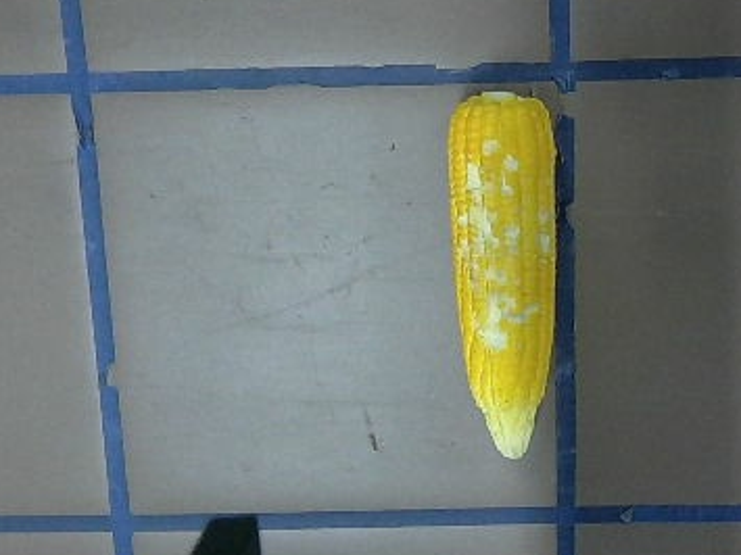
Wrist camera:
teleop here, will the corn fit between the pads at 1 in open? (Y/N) N.
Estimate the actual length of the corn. 6.8 in.
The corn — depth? 16.9 in.
